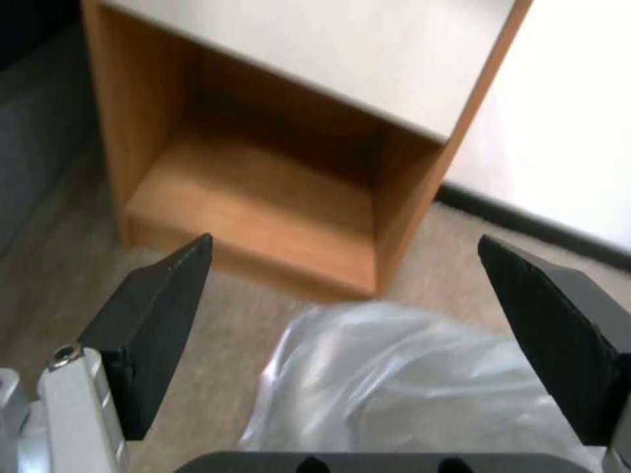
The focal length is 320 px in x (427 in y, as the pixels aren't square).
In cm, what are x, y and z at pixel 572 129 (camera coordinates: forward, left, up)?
(68.0, -53.7, 16.7)

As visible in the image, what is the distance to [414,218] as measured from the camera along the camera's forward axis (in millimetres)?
409

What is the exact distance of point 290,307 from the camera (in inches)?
20.44

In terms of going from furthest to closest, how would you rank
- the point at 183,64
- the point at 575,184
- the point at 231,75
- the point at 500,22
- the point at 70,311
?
1. the point at 575,184
2. the point at 231,75
3. the point at 183,64
4. the point at 70,311
5. the point at 500,22

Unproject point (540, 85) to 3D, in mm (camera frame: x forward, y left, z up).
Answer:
(638, -440, 222)

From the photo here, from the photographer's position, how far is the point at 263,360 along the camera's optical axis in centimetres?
46.3

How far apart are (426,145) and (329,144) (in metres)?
0.296

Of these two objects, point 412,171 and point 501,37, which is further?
point 412,171

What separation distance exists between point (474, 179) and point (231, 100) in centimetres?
56.9

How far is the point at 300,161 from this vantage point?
24.37 inches

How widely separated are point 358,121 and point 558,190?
1.644 feet

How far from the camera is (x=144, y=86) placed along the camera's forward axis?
1.371ft

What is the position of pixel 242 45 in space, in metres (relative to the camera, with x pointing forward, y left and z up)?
(0.312, 0.073, 0.138)

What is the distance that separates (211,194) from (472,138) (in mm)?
557

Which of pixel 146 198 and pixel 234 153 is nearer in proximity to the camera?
pixel 146 198

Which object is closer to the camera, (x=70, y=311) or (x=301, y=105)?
(x=70, y=311)

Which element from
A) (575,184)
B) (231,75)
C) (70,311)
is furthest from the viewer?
(575,184)

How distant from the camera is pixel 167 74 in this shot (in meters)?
0.479

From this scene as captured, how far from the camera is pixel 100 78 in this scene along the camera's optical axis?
0.336 meters

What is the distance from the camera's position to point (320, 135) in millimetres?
685

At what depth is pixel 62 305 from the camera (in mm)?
415

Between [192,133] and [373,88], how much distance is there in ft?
1.235

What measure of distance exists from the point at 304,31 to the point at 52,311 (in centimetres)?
40.5
